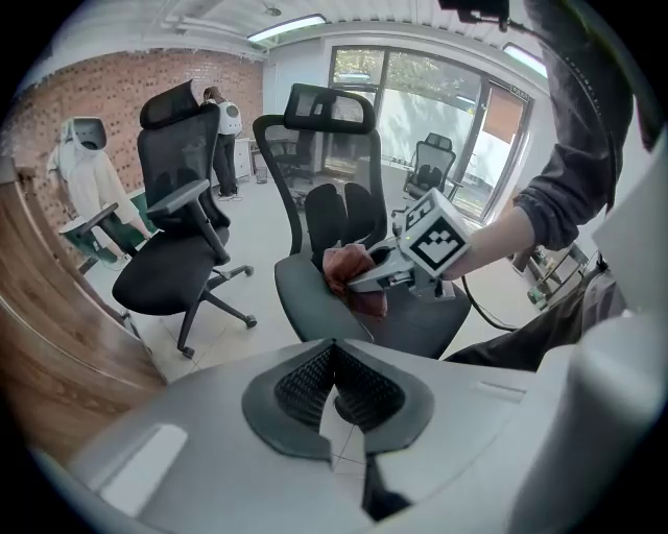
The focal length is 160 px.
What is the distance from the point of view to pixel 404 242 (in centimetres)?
17.3

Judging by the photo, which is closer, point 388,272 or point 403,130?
point 388,272

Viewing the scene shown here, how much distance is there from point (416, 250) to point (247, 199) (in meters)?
2.398

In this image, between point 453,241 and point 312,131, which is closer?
point 453,241

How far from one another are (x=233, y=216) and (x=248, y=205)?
307 millimetres

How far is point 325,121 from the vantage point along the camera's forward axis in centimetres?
43.3

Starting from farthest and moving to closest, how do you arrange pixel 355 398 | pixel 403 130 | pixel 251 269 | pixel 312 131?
pixel 403 130
pixel 251 269
pixel 312 131
pixel 355 398

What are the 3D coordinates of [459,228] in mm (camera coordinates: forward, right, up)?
(145, 141, 39)

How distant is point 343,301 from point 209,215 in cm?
72.8

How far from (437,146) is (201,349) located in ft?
9.505

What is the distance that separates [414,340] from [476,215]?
352.2cm

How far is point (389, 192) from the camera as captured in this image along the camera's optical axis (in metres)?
2.141

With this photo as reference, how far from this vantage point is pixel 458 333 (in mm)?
855

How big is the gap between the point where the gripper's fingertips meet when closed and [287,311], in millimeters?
132

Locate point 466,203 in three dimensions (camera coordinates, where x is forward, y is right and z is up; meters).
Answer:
(2.412, 2.586, 1.181)

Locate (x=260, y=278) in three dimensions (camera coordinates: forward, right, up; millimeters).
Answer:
(1022, -503, -102)

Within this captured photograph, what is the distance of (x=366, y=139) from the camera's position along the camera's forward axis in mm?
543

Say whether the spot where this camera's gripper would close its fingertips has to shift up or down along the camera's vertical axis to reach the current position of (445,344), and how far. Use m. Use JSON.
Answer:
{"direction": "down", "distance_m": 0.177}

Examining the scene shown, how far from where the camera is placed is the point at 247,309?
847mm

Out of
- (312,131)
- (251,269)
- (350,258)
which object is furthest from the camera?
(251,269)

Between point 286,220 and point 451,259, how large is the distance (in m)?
1.665

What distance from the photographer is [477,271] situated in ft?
4.467

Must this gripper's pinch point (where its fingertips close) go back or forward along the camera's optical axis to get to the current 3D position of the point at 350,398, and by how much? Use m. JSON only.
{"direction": "back", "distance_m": 0.025}

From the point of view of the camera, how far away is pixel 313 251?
557mm

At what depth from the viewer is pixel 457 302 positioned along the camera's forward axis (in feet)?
1.491

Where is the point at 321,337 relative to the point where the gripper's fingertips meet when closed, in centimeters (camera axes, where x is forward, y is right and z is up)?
(7.2, -2.2, -3.7)

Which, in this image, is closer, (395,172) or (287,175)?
(287,175)
